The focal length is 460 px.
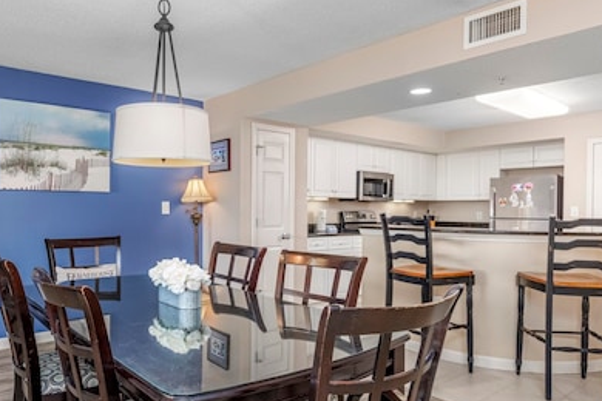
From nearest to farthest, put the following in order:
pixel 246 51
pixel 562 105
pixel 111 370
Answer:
pixel 111 370
pixel 246 51
pixel 562 105

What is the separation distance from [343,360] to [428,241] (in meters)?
1.98

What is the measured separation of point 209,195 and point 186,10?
2131mm

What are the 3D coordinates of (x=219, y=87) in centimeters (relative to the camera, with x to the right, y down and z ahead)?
(-77, -106, 430)

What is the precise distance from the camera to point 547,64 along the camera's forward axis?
2896mm

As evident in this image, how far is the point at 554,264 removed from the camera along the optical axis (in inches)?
116

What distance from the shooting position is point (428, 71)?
3041 mm

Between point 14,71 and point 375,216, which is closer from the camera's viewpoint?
point 14,71

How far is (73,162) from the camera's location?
383cm

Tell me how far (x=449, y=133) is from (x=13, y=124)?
5440mm

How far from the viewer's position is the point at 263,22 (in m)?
2.89

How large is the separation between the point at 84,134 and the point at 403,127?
3.92 meters

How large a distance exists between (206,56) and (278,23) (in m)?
0.77

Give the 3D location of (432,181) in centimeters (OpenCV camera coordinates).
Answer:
(191, -28, 711)

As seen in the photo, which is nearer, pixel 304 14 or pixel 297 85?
pixel 304 14

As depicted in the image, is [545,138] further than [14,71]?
Yes

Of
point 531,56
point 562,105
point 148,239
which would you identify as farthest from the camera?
point 562,105

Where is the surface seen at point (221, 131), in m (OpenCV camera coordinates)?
(-0.81, -0.69, 4.59)

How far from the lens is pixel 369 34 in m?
3.13

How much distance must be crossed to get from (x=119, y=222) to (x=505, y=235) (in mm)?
3191

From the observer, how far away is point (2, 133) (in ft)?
11.4

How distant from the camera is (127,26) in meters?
2.86

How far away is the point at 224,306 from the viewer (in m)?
2.09
